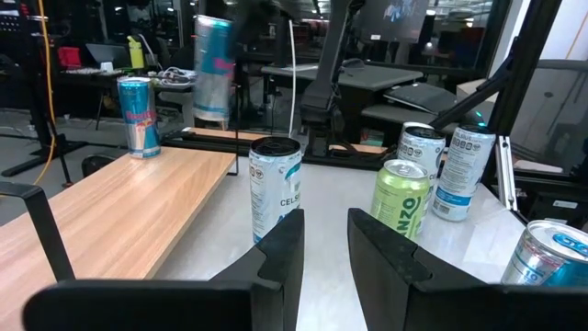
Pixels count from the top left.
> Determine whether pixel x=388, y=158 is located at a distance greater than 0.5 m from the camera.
yes
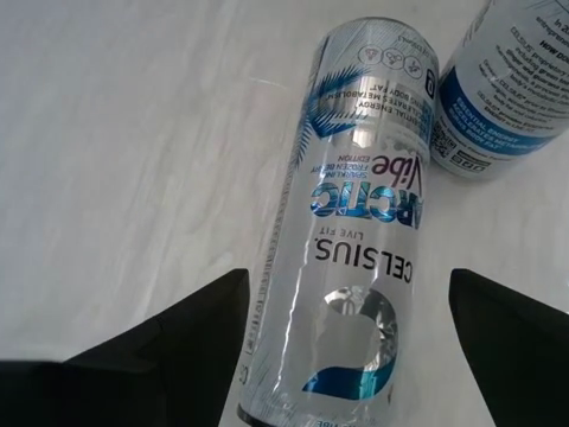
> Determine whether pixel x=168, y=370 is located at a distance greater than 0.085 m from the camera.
no
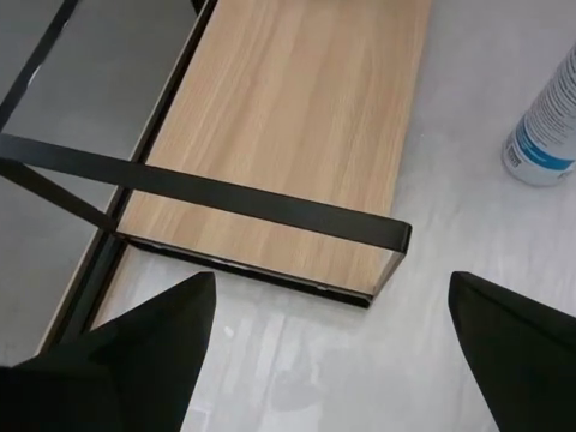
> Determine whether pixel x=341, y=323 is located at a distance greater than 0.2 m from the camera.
yes
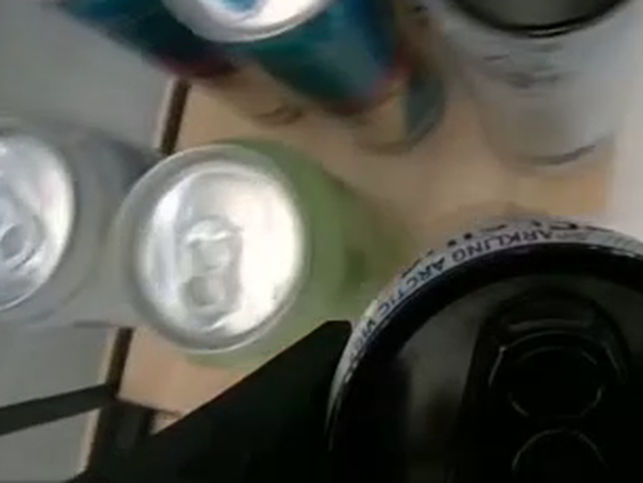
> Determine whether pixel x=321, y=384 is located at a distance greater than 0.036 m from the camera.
yes
